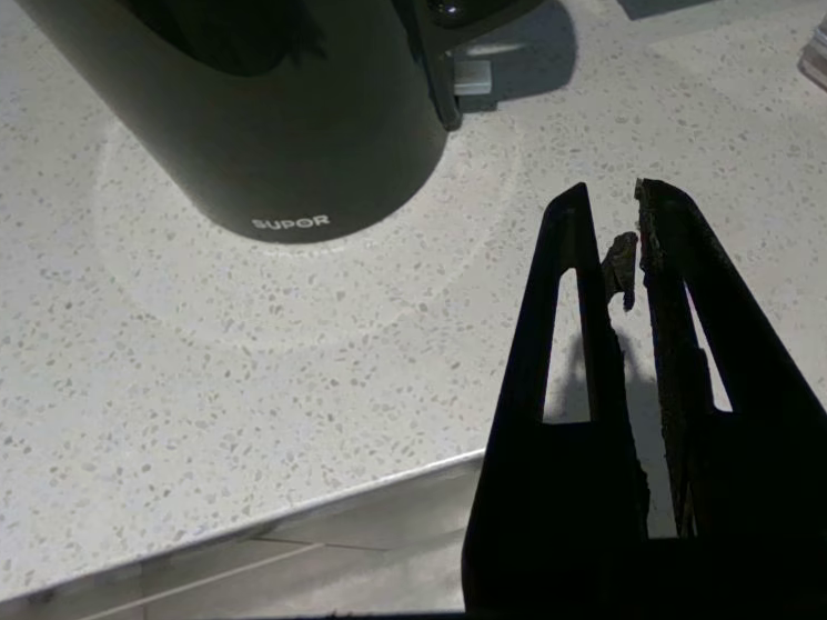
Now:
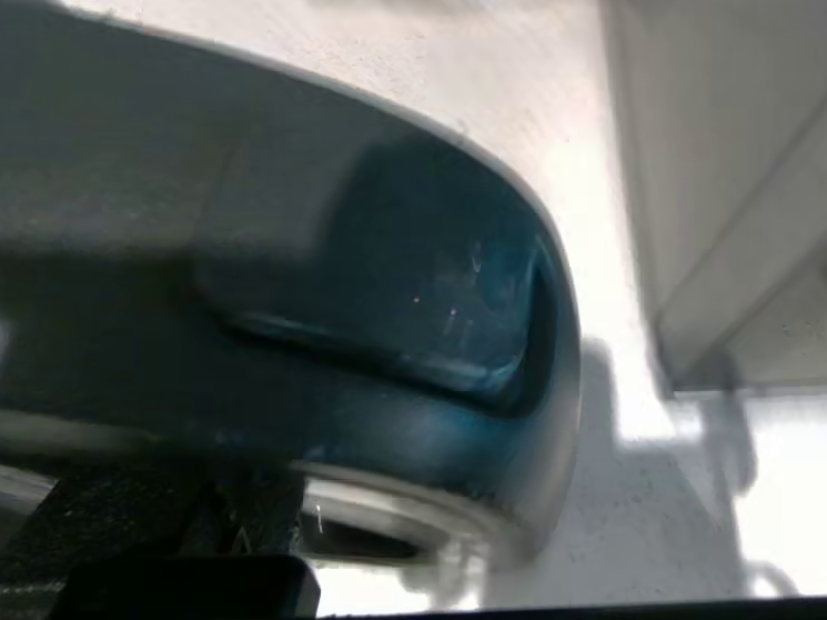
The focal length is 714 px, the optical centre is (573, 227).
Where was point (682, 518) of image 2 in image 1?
[659, 48]
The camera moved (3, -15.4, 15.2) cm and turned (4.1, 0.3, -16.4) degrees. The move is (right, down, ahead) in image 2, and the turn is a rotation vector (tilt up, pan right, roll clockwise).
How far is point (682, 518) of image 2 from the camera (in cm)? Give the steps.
Match in image 1: (659, 48)
Lens distortion: small
Without the rotation = (659, 48) rotated by (-4.1, -0.3, 16.4) degrees = (693, 131)
Disparity in y = 131 − 518 = -387 px
Pixels from centre = 131 − 227 = -96 px
Depth = (focal length × move down − pixels from centre × move ahead) / disparity = (714 × (-15.4) − (-96) × 15.2) / (-387) = (-10995.6 − (-1459.2)) / (-387) = -9536.4 / (-387) = 24.6 cm
